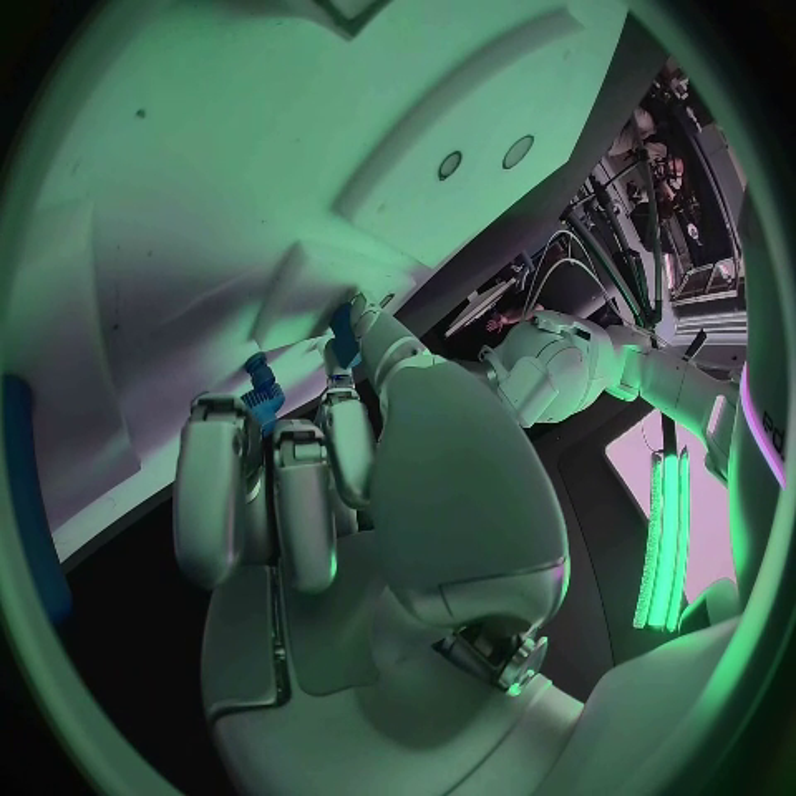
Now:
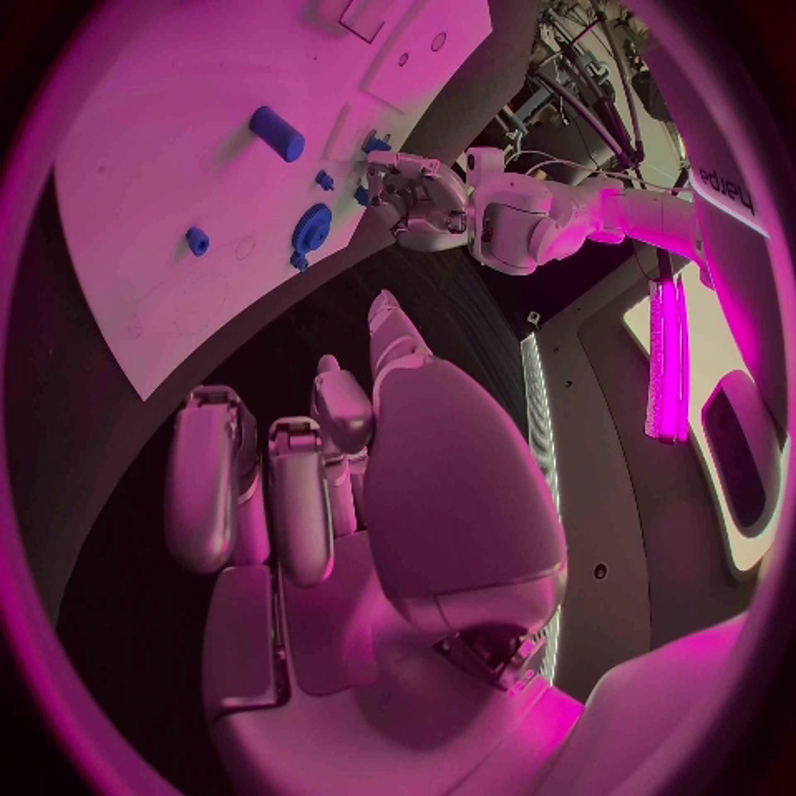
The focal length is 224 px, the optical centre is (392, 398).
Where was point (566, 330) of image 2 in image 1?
[545, 459]
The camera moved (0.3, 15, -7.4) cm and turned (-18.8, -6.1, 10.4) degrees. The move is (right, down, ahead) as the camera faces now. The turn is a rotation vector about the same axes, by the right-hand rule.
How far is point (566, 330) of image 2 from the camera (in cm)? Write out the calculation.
Same point in image 1: (545, 459)
Lens distortion: too large to triangulate
Depth by eye ≈ 210.5 cm
